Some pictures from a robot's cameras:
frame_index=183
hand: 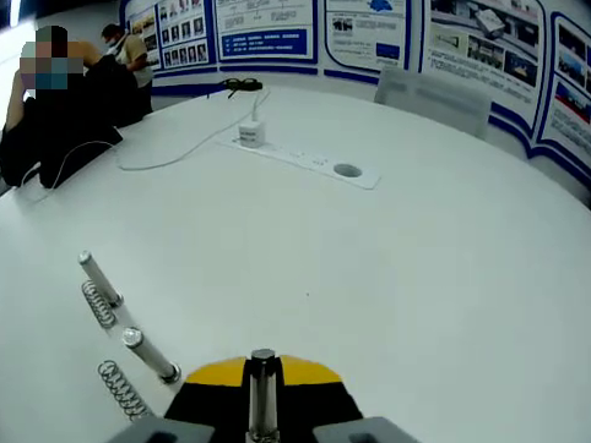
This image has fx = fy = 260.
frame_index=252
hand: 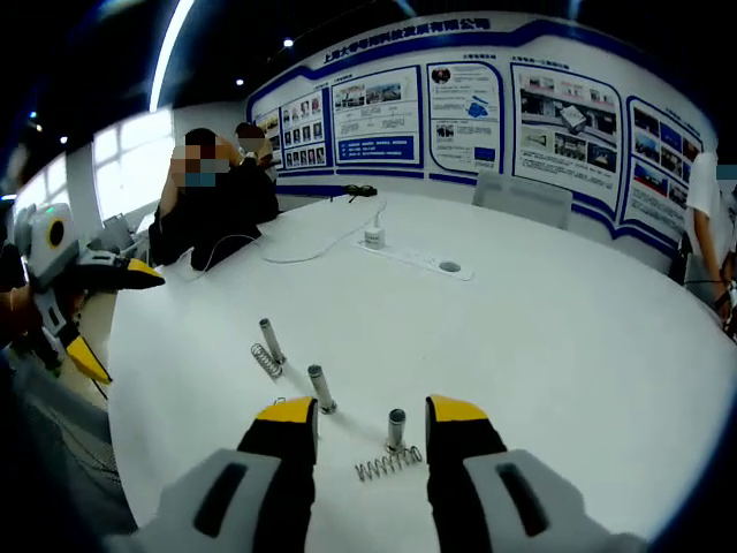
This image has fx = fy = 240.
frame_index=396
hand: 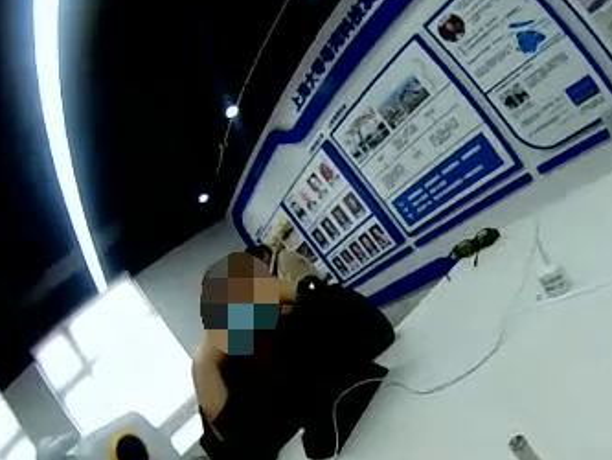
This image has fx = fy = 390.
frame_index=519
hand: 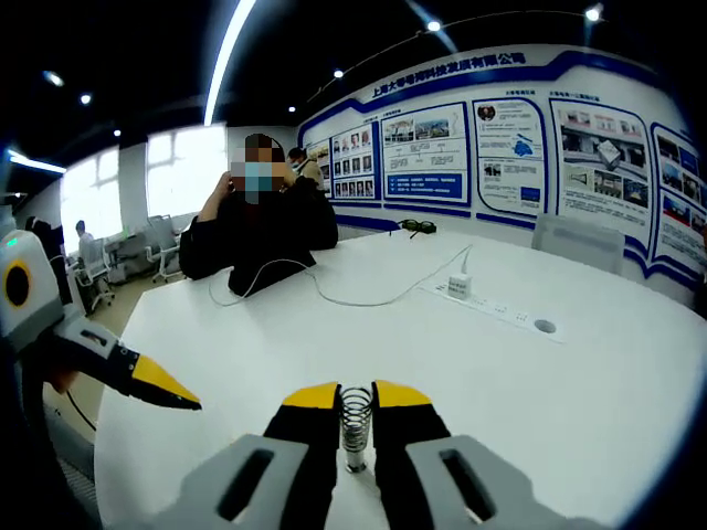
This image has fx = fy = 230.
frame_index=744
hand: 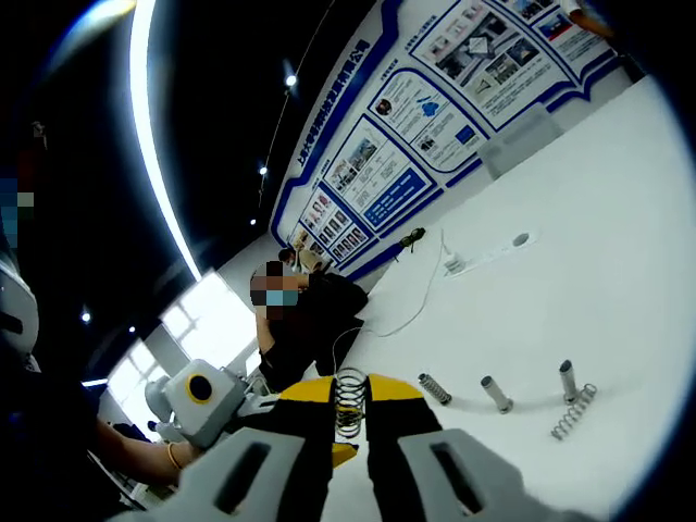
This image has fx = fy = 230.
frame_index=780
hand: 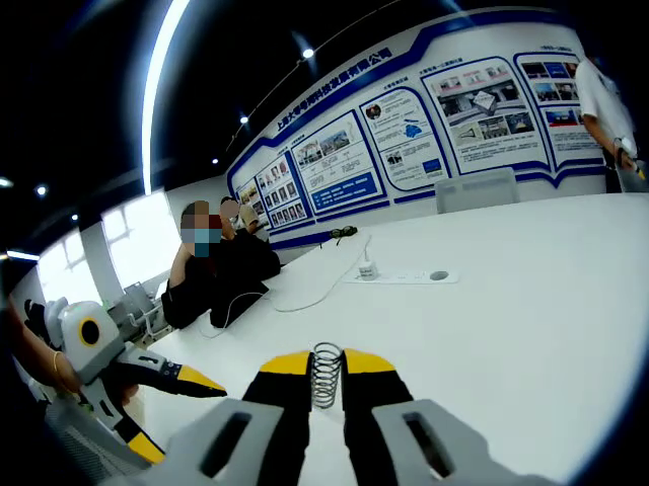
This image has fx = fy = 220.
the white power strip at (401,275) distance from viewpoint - 46 centimeters
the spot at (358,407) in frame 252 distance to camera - 20 centimeters
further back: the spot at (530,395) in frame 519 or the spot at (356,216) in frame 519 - the spot at (356,216) in frame 519
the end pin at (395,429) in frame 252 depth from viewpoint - 14 centimeters
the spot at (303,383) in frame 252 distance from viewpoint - 23 centimeters
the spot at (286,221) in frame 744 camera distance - 424 centimeters
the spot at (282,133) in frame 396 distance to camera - 359 centimeters
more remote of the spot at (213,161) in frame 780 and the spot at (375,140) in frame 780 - the spot at (213,161) in frame 780
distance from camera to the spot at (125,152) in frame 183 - 44 centimeters
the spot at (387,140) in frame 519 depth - 249 centimeters
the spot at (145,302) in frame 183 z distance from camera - 18 centimeters
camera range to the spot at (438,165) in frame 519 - 209 centimeters
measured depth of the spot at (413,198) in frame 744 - 240 centimeters
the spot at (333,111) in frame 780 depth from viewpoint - 215 centimeters
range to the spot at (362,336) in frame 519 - 30 centimeters
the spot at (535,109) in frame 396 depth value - 184 centimeters
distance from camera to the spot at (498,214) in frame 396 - 234 centimeters
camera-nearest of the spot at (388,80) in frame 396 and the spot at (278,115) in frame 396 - the spot at (388,80) in frame 396
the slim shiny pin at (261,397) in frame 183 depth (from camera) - 10 centimeters
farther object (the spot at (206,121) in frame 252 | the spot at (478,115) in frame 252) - the spot at (206,121) in frame 252
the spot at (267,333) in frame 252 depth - 23 centimeters
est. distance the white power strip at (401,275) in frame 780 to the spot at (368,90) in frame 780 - 221 centimeters
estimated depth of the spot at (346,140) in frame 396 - 305 centimeters
